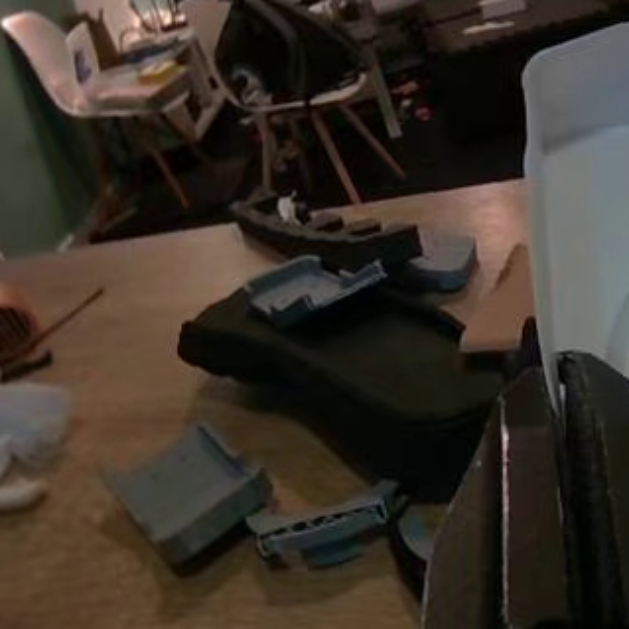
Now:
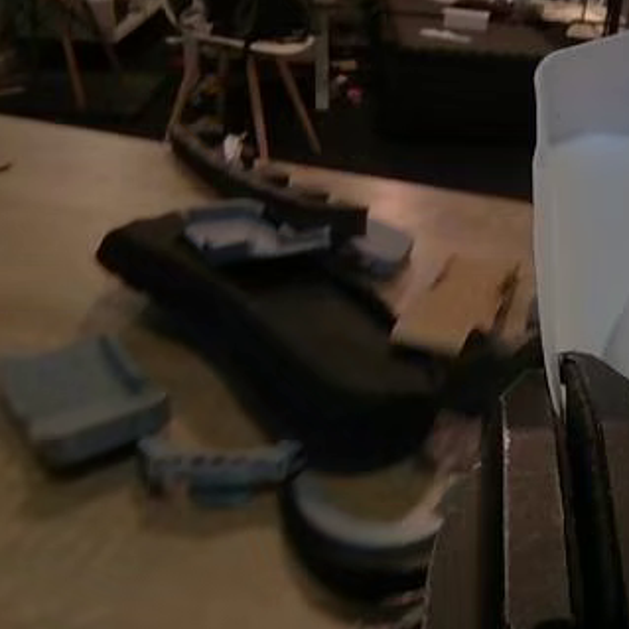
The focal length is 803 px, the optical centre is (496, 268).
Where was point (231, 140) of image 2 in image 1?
[283, 202]
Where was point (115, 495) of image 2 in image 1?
[239, 577]
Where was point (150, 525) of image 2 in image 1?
[274, 598]
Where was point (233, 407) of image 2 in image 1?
[332, 460]
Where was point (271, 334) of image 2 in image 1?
[340, 382]
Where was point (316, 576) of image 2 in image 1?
hidden
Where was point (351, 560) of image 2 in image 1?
hidden
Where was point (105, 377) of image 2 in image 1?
[210, 465]
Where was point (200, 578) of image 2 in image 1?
out of view
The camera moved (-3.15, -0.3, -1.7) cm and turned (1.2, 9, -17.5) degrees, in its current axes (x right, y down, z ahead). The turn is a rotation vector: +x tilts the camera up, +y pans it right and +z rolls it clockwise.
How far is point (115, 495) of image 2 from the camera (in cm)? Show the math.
Same point in image 1: (239, 577)
Lens distortion: small
Corrected for the turn = (239, 577) rotated by (-1.2, -9, 17.5) degrees = (-3, 501)
Disparity in x = -3 − 115 = -118 px
Pixels from centre = -3 − 496 = -499 px
Depth = (focal length × move right − pixels from centre × move ahead) ÷ disparity = (803 × (-3.15) − (-499) × (-1.7)) ÷ (-118) = (-2529.45 − 848.3) ÷ (-118) = -3377.75 ÷ (-118) = 28.6 cm
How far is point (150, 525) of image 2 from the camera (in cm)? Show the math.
Same point in image 1: (274, 598)
Lens distortion: small
Corrected for the turn = (274, 598) rotated by (-1.2, -9, 17.5) degrees = (29, 532)
Disparity in x = 29 − 150 = -121 px
Pixels from centre = 29 − 496 = -467 px
Depth = (focal length × move right − pixels from centre × move ahead) ÷ disparity = (803 × (-3.15) − (-467) × (-1.7)) ÷ (-121) = (-2529.45 − 793.9) ÷ (-121) = -3323.35 ÷ (-121) = 27.5 cm
